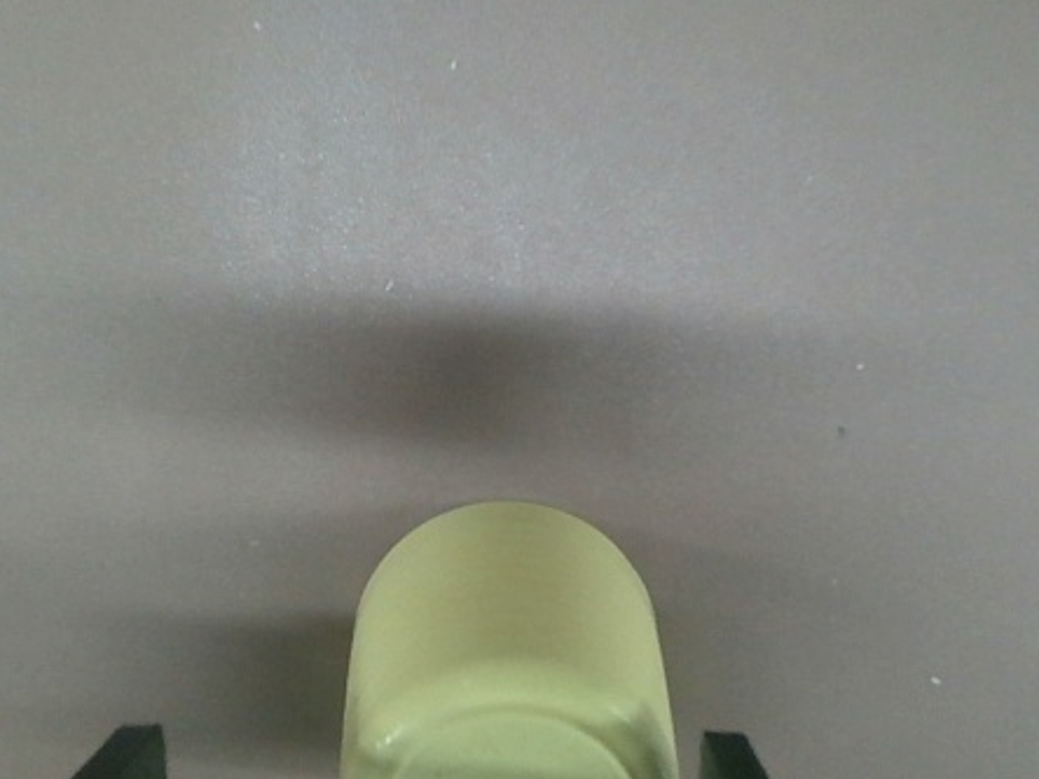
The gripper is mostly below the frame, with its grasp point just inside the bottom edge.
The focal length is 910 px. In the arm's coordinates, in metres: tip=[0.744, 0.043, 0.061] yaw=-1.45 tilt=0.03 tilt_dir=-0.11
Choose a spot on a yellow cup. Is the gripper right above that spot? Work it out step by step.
Yellow cup: pixel (508, 759)
Going straight down, the gripper lands at: (442, 754)
Error right in the image: about 0.012 m
Error up in the image: about 0.010 m
Image right, in the arm's axes = (cos(yaw), sin(yaw)) = (cos(-1.45), sin(-1.45)) = (0.121, -0.993)
Image up, in the arm's axes = (-sin(yaw), cos(yaw)) = (0.993, 0.121)
Move = error right * image right + error up * image up = 0.012 * (0.121, -0.993) + 0.010 * (0.993, 0.121) = (0.011, -0.011) m
Goal = tip + move = (0.744, 0.043) + (0.011, -0.011) = (0.755, 0.032) m
Length of the move = sqrt(0.011^2 + (-0.011)^2) = 0.016 m
Lined up (within 0.02 m)? 0.016 < 0.02, so yes
